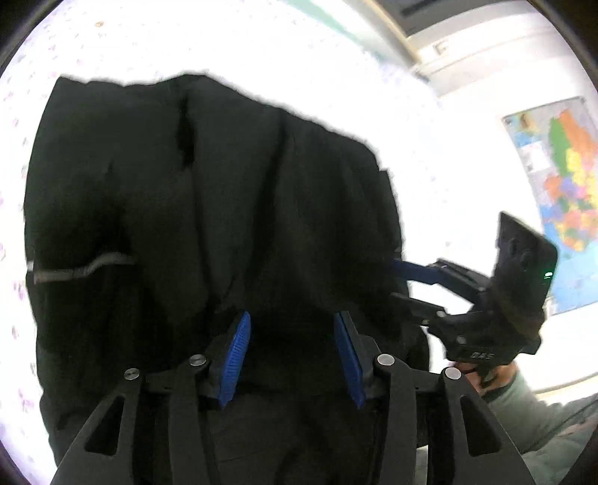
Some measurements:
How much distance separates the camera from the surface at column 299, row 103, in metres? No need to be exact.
0.34 m.
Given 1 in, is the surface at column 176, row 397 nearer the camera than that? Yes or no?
No.
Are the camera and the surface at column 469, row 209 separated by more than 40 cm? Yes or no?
Yes.
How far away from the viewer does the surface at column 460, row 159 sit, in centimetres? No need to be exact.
64 cm.
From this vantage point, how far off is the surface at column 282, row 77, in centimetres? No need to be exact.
32 cm.
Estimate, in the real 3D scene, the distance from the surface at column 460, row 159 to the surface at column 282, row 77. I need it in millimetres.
709 mm.
